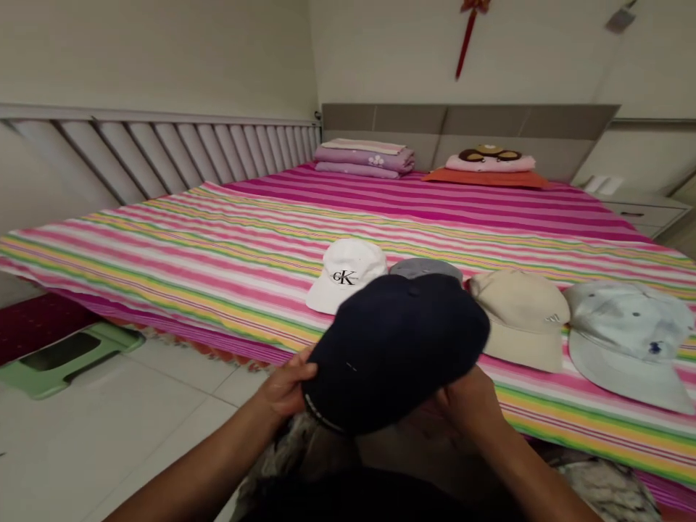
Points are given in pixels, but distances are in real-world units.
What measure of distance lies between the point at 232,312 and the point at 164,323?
0.390 metres

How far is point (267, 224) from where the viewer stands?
868mm

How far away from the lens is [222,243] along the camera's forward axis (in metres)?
0.745

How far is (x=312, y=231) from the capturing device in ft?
2.682

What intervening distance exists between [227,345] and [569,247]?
1.124 m

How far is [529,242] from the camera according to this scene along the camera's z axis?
730 millimetres

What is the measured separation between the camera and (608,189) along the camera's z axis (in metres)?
1.497

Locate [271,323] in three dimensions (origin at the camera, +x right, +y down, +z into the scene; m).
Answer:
(-0.155, 0.170, 0.478)

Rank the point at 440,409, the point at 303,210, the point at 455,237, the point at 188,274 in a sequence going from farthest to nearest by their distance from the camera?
the point at 303,210, the point at 455,237, the point at 188,274, the point at 440,409

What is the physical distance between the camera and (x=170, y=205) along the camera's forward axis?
39.51 inches

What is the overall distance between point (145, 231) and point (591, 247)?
4.861 feet

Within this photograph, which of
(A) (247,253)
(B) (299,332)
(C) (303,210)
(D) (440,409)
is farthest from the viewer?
(C) (303,210)

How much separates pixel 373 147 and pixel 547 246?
53.40 inches

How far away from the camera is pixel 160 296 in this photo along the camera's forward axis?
556 mm

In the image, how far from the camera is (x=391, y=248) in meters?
0.692

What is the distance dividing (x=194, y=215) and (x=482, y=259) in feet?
3.554

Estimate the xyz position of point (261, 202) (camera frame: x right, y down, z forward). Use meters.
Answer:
(-0.398, -0.362, 1.103)

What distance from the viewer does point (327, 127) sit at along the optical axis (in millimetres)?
1969

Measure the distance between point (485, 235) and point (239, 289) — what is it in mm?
814

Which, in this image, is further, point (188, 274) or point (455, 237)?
point (455, 237)

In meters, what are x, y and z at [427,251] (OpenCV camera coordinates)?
(0.248, -0.040, 0.685)

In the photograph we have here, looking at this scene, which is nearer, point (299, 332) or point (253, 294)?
point (299, 332)

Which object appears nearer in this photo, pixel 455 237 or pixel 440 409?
pixel 440 409
